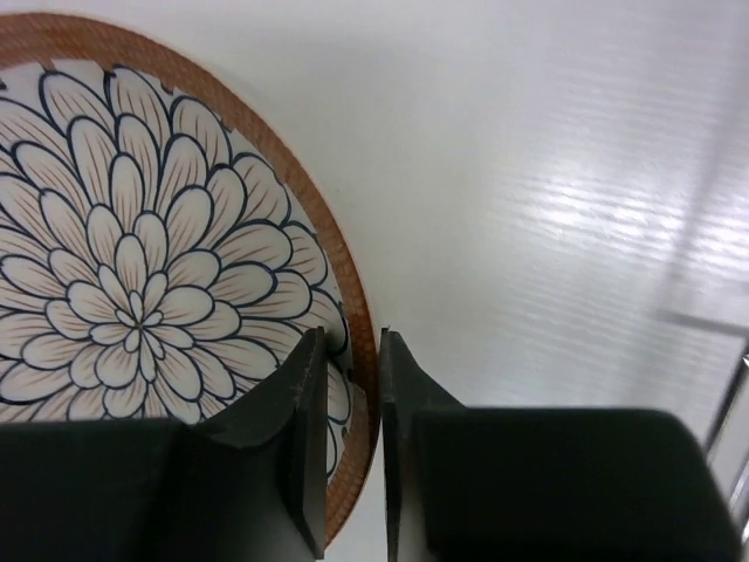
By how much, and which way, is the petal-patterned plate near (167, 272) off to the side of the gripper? Left: 69mm.
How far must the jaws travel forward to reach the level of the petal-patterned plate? Approx. 26mm.
